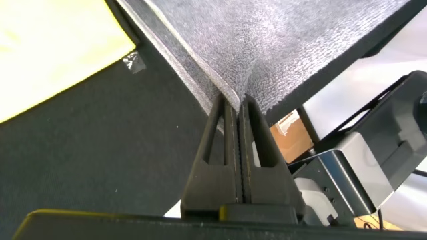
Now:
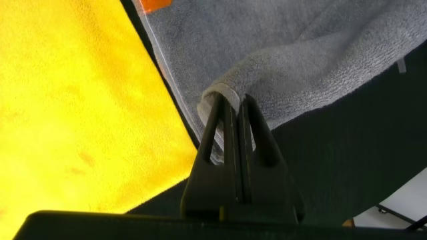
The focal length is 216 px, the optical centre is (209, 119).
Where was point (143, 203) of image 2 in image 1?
[78, 82]
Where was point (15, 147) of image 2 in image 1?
out of view
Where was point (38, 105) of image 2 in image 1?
out of view
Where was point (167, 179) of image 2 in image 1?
[98, 58]
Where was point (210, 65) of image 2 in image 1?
out of view
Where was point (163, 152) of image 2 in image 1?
[91, 32]
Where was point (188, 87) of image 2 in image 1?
out of view
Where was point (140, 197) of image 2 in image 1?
[74, 75]
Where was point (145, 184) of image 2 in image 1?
[77, 62]
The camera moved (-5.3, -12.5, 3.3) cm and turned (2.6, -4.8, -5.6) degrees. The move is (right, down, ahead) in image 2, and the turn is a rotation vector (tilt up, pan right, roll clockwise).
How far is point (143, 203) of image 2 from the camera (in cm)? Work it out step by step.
Match in image 1: (78, 82)
Lens distortion: small
With the camera's turn undone = (78, 82) rotated by (-2.6, 4.8, 5.6) degrees = (106, 82)
Shift in y = 82 − 203 = -121 px
Pixels from centre = 82 − 119 = -37 px
Depth = (focal length × move down − pixels from centre × move ahead) ÷ shift = (216 × (-12.5) − (-37) × 3.3) ÷ (-121) = (-2700 − (-122.1)) ÷ (-121) = -2577.9 ÷ (-121) = 21.3 cm
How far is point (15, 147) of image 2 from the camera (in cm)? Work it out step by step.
Match in image 1: out of view, so can't triangulate
Estimated depth ≈ 17.7 cm
